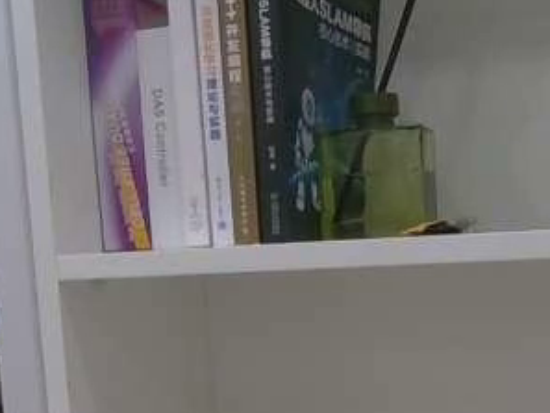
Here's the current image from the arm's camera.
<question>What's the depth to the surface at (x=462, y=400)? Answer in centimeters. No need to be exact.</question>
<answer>68</answer>
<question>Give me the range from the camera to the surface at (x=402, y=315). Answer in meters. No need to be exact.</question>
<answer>0.70</answer>
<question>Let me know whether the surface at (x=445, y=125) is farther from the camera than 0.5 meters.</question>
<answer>Yes</answer>
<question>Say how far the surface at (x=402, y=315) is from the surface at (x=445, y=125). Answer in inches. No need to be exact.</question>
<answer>7</answer>
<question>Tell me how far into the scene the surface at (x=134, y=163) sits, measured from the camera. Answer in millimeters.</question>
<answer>603</answer>
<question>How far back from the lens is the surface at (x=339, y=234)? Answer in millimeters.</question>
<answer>604</answer>
